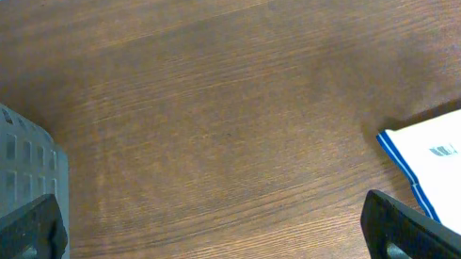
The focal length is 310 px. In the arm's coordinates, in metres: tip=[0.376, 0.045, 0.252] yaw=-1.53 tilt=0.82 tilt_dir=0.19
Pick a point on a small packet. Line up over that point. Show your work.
Small packet: pixel (450, 152)
Spot straight below the gripper: (249, 213)
Offset right in the picture ~ 0.211 m
Offset up in the picture ~ 0.061 m
Picture right, in the arm's axes = (cos(yaw), sin(yaw)) = (cos(-1.53), sin(-1.53)) = (0.041, -0.999)
Picture up, in the arm's axes = (-sin(yaw), cos(yaw)) = (0.999, 0.041)
Move = offset right * picture right + offset up * picture up = 0.211 * (0.041, -0.999) + 0.061 * (0.999, 0.041) = (0.070, -0.208) m
Target = tip + move = (0.376, 0.045) + (0.070, -0.208) = (0.446, -0.163) m
Length of the move = sqrt(0.070**2 + (-0.208)**2) = 0.219 m
Lined up to begin with (within 0.02 m)? 0.219 >= 0.02, so no
